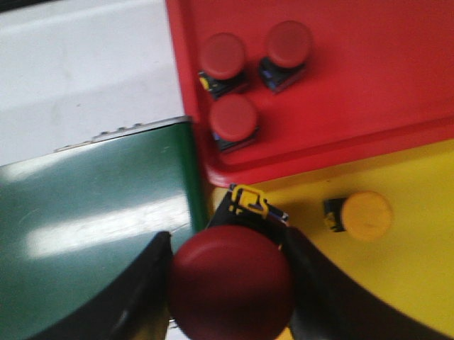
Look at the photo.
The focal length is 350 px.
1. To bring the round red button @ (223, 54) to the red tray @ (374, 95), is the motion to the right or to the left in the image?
right
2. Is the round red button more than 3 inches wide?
no
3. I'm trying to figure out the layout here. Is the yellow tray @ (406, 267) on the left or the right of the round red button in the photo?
right
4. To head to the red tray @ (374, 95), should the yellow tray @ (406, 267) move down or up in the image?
up
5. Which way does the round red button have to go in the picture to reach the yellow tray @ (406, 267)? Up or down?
down
